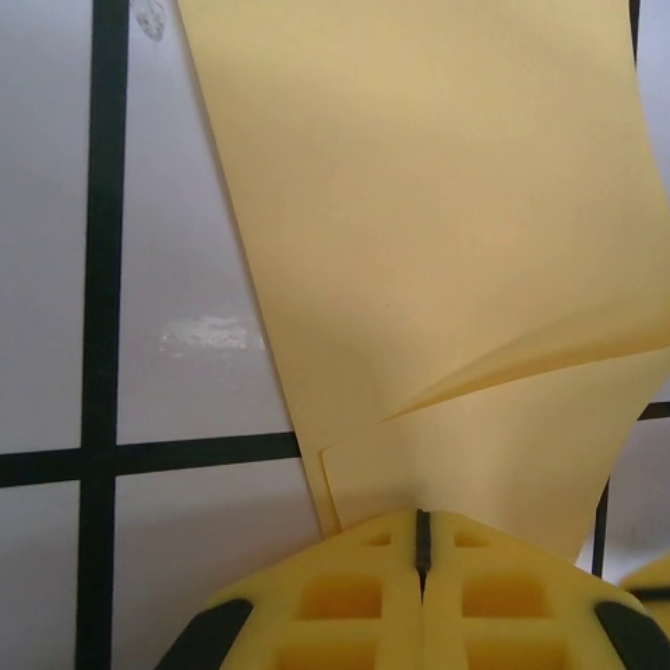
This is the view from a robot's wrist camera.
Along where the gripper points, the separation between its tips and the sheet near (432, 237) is 2.3 centimeters.
